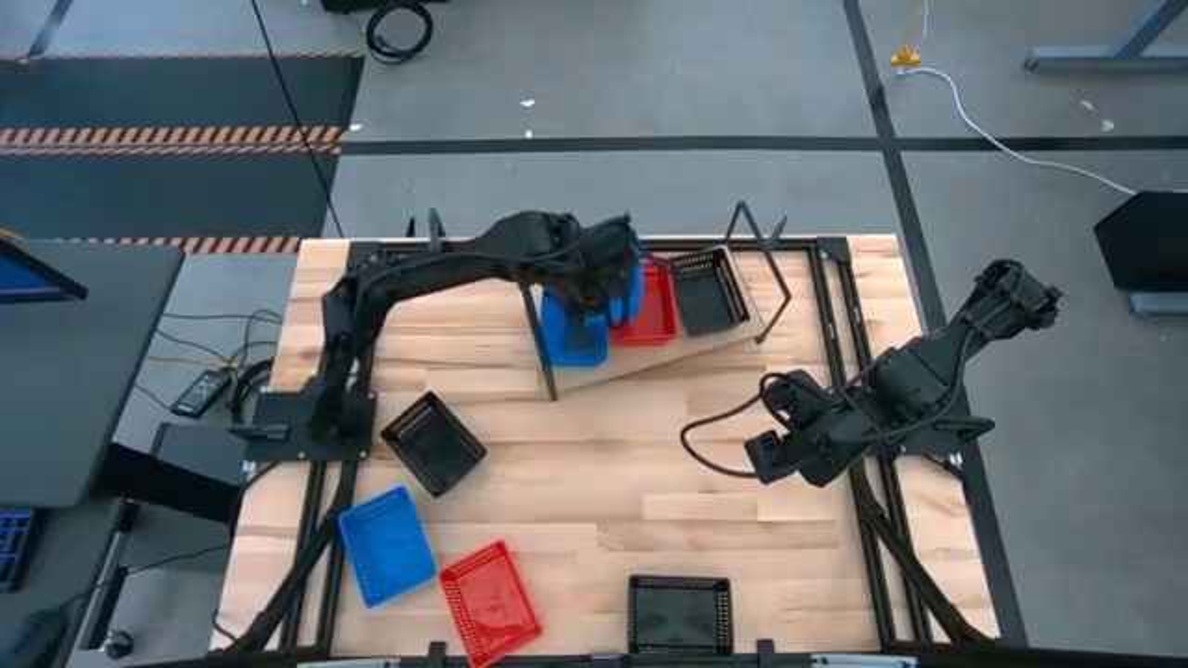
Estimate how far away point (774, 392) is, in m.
0.716
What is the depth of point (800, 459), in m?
0.623
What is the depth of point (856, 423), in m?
0.599
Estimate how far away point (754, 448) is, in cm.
69.3
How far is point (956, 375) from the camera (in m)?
0.590
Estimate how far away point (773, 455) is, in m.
0.693
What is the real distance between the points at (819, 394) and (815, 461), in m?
0.141
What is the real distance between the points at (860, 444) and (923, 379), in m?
0.089
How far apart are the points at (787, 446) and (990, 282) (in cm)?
30.6
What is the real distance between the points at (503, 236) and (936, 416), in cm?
49.3
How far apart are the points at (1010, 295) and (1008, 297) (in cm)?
0.4
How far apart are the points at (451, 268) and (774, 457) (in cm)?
43.4
